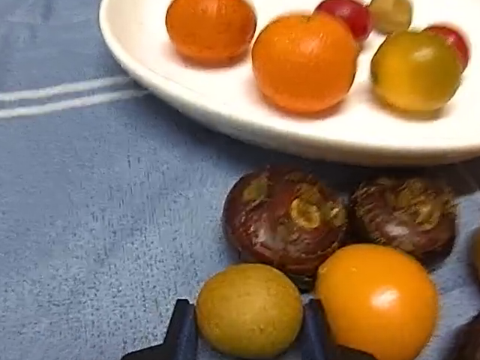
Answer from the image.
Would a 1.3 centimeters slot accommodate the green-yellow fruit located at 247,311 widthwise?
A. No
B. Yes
A
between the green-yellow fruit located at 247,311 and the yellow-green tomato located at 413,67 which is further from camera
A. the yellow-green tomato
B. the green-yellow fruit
A
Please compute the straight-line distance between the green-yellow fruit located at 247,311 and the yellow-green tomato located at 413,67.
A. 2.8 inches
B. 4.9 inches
B
